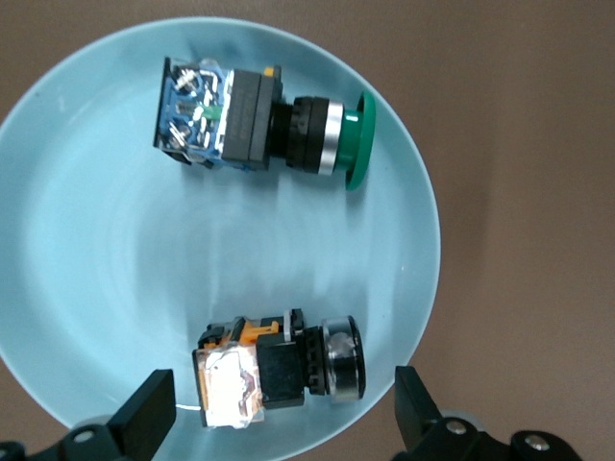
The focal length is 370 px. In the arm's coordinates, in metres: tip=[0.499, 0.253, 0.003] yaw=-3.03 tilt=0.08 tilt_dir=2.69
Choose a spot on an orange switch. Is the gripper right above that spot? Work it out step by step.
Orange switch: pixel (279, 370)
Going straight down, the gripper lands at: (287, 375)
Gap right in the image ≈ -0.003 m
Gap up in the image ≈ 0.010 m
Image right, in the arm's axes = (cos(yaw), sin(yaw)) = (cos(-3.03), sin(-3.03)) = (-0.994, -0.111)
Image up, in the arm's axes = (-sin(yaw), cos(yaw)) = (0.111, -0.994)
Move = gap right × image right + gap up × image up = -0.003 × (-0.994, -0.111) + 0.010 × (0.111, -0.994) = (0.004, -0.010) m
New position = tip + move = (0.499, 0.253) + (0.004, -0.010) = (0.503, 0.243) m
Distance to move = √(0.004² + (-0.010)²) = 0.011 m
Lined up (within 0.02 m)? 0.011 < 0.02, so yes
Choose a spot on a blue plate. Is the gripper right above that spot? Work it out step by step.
Blue plate: pixel (86, 287)
Going straight down, the gripper lands at: (287, 375)
Gap right in the image ≈ -0.087 m
Gap up in the image ≈ 0.040 m
Image right, in the arm's axes = (cos(yaw), sin(yaw)) = (cos(-3.03), sin(-3.03)) = (-0.994, -0.111)
Image up, in the arm's axes = (-sin(yaw), cos(yaw)) = (0.111, -0.994)
Move = gap right × image right + gap up × image up = -0.087 × (-0.994, -0.111) + 0.040 × (0.111, -0.994) = (0.091, -0.030) m
New position = tip + move = (0.499, 0.253) + (0.091, -0.030) = (0.590, 0.223) m
Distance to move = √(0.091² + (-0.030)²) = 0.096 m
Lined up (within 0.02 m)? 0.096 ≥ 0.02, so no
